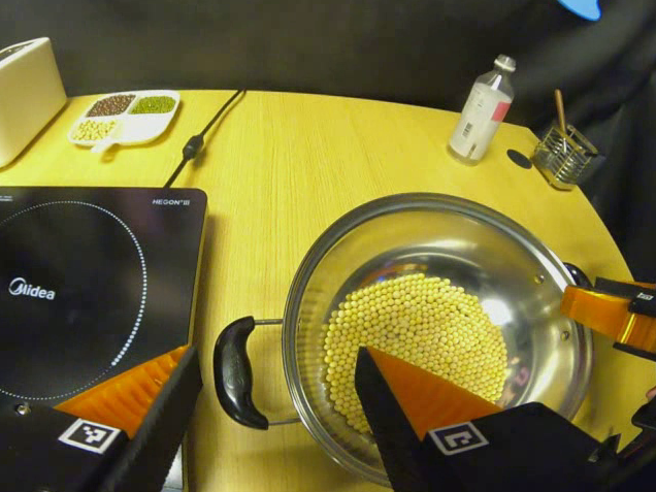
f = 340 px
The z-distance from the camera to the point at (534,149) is 534 millimetres.
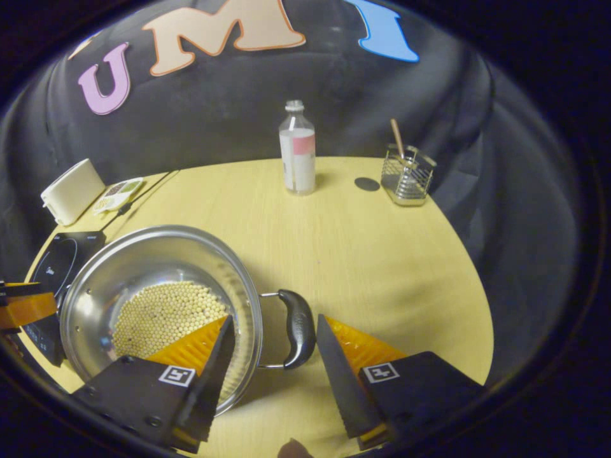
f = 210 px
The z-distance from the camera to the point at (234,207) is 360 millimetres.
